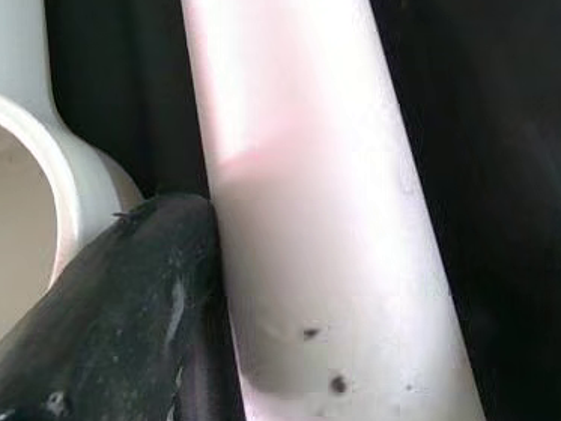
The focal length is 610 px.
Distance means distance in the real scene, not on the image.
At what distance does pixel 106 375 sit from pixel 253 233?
3.5 centimetres

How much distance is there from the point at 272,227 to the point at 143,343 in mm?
28

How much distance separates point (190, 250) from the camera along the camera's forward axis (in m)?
0.09

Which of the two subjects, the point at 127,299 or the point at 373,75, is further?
the point at 373,75

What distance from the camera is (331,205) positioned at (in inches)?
3.59

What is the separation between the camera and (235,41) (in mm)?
101

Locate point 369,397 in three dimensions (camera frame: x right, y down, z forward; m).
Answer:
(0.012, 0.025, 0.084)

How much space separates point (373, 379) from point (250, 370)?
0.065ft

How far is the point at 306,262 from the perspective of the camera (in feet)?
0.30

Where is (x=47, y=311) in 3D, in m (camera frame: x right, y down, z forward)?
(-0.024, 0.010, 0.068)

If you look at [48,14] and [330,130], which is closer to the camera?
[330,130]

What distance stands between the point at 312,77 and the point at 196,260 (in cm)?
3.4

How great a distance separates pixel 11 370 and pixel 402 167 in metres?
0.06

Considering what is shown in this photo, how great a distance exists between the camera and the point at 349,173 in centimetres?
9.2

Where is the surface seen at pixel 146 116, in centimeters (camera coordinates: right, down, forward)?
(-2.6, -1.9, 12.5)

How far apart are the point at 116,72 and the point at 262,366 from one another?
7.1cm

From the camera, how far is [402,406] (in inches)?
3.27

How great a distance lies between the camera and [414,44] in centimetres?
12.1

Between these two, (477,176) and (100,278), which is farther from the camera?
(477,176)

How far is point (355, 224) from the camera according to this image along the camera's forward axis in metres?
0.09

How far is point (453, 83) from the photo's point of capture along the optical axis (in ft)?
0.38
